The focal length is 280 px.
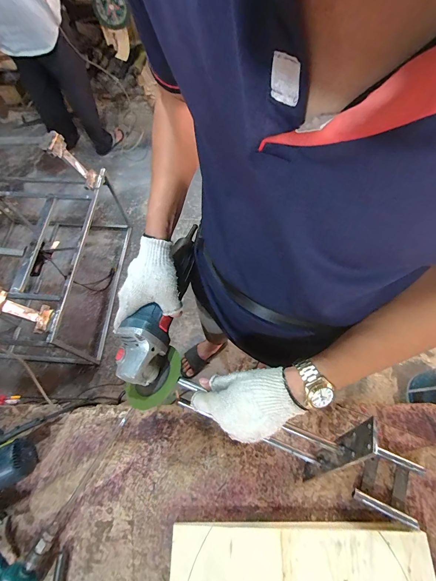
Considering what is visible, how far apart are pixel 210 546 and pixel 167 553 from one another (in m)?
0.073

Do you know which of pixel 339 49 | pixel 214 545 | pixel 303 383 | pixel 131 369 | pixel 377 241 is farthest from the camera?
pixel 214 545

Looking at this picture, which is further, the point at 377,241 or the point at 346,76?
the point at 377,241

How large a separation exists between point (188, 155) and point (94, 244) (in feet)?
4.150

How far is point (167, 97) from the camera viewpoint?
0.397m

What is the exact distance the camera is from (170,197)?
0.416 m

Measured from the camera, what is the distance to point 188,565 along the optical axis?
0.415 m

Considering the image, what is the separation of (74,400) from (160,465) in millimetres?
845

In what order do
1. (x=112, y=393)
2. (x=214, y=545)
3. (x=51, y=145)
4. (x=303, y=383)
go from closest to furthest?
(x=303, y=383)
(x=214, y=545)
(x=51, y=145)
(x=112, y=393)

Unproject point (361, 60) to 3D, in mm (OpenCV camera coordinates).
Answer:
(75, -120, 147)

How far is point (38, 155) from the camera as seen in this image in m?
1.661

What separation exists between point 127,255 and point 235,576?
1.319 meters

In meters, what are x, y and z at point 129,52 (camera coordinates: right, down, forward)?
(-0.498, -1.337, 1.580)

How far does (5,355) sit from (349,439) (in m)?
1.443

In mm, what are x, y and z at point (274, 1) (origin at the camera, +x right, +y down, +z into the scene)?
(29, -146, 142)

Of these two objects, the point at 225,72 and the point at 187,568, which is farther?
the point at 187,568

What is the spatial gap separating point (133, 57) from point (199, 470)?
6.726 feet

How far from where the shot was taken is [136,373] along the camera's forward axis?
1.242 feet

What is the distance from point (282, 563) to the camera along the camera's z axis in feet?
1.356

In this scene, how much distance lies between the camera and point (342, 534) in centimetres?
42.7

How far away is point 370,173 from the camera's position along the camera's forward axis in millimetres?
186

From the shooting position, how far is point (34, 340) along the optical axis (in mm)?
1321

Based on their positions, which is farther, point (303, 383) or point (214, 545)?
point (214, 545)
